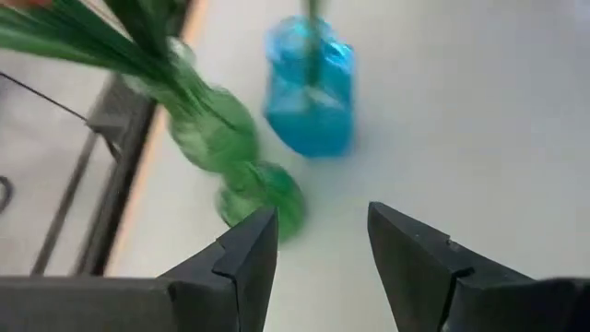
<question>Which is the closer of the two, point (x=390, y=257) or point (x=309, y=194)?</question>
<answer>point (x=390, y=257)</answer>
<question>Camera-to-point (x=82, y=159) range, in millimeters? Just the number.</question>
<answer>1691</answer>
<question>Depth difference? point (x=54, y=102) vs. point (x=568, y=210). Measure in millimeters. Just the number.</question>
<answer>1750</answer>
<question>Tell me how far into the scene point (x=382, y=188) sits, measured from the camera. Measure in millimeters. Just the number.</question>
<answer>279</answer>
